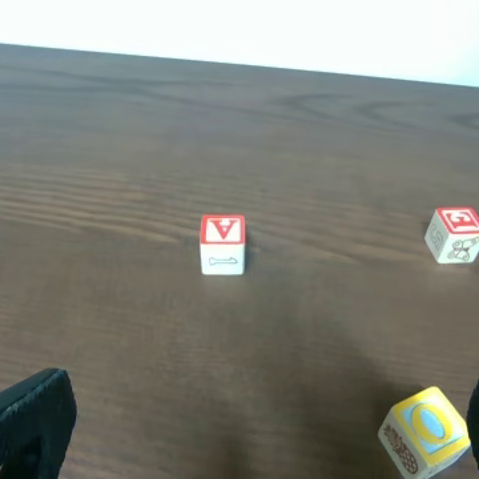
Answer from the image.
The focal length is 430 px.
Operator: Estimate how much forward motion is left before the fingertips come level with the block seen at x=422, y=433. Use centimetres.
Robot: It's 7 cm.
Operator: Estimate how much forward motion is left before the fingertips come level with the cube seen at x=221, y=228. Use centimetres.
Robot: It's 20 cm.
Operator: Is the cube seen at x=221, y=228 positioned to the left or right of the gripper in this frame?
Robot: Left, that's it.
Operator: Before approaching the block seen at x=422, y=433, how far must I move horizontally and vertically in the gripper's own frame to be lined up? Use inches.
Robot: The gripper should go 3 in right and 4 in down.
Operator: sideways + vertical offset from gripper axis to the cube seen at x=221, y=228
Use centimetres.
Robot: To center the cube seen at x=221, y=228 on the tool axis, the gripper moves 3 cm left and 5 cm down.
